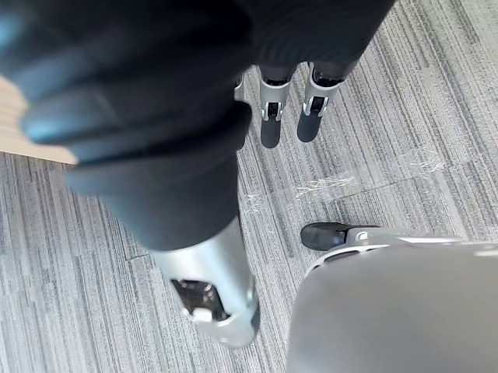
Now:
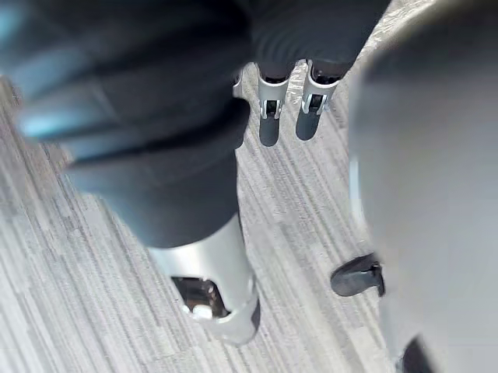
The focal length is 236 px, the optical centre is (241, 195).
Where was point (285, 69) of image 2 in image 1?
on the gripper
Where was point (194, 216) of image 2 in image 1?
on the gripper
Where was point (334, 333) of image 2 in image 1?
out of view
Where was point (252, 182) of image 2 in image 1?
hidden
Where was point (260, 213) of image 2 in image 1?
hidden
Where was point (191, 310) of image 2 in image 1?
on the gripper
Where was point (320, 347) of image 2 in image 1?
out of view
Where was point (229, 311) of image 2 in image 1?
on the gripper
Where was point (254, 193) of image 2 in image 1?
hidden
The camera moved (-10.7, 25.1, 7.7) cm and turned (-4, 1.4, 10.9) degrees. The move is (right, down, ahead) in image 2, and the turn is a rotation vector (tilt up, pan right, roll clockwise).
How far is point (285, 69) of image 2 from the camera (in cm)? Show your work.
Match in image 1: it moves with the camera, so can't triangulate
Depth ≈ 10.3 cm
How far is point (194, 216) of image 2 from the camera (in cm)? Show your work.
Match in image 1: it moves with the camera, so can't triangulate
Depth ≈ 5.6 cm
